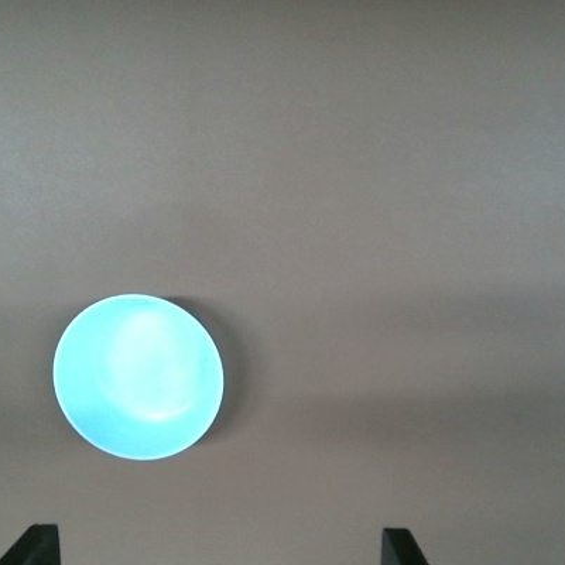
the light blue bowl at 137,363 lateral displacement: Left 8cm.
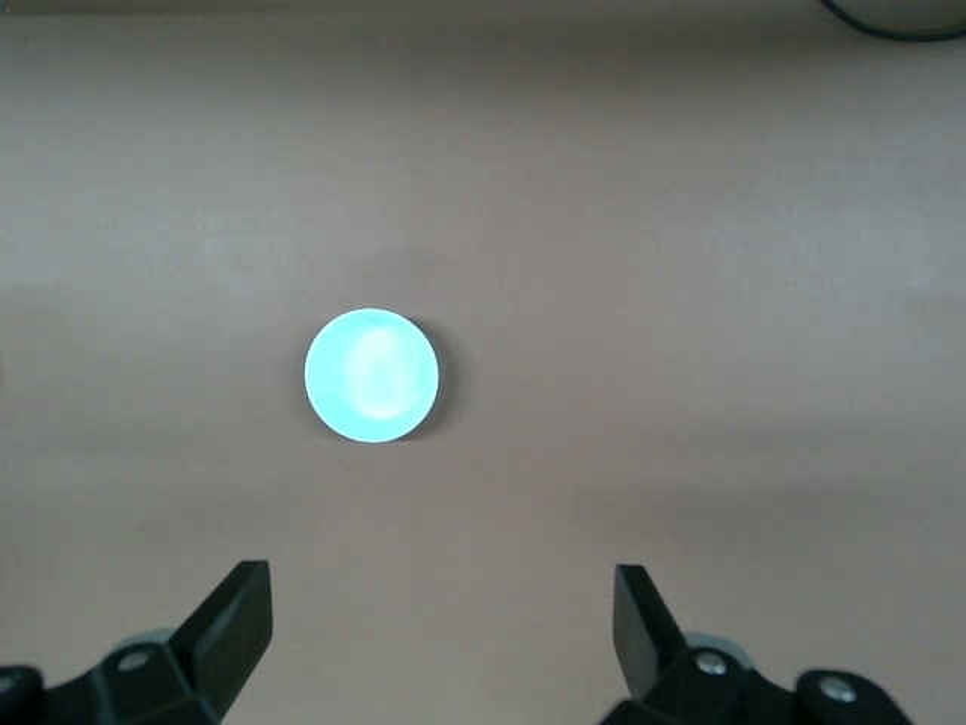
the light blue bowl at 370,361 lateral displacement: Left 10cm.
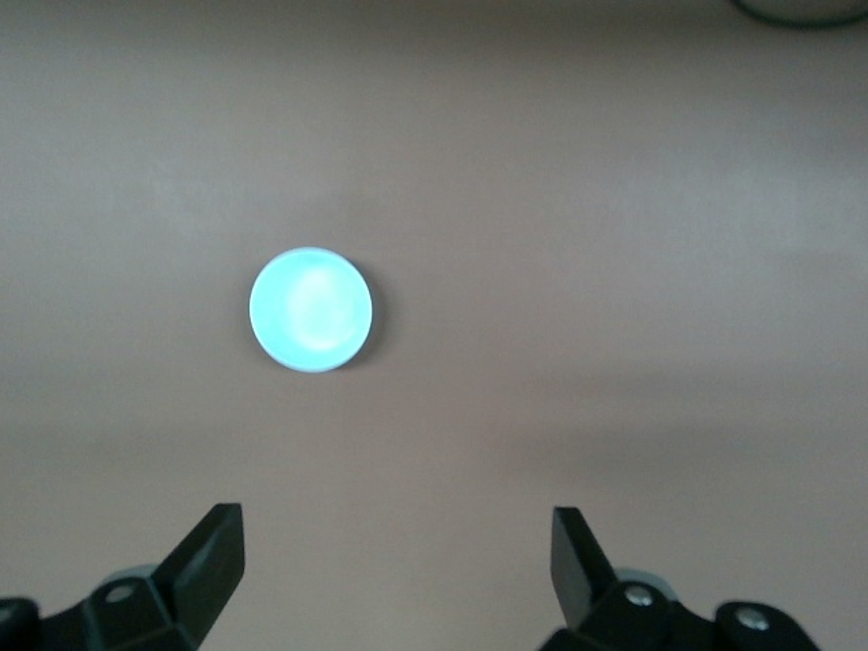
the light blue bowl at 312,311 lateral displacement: Left 12cm.
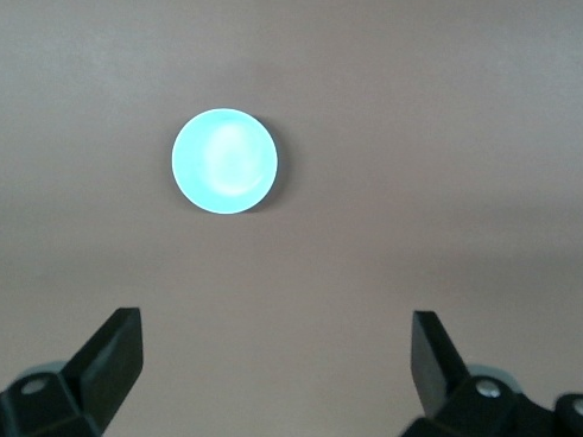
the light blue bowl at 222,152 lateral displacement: Left 9cm.
